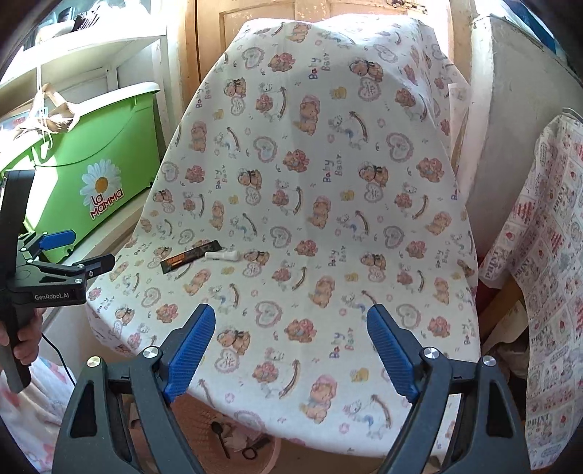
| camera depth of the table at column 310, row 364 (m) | 0.196 |
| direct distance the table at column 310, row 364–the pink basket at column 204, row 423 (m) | 0.454 |
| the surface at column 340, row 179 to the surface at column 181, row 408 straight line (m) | 0.521 |
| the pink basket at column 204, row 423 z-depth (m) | 0.400 |
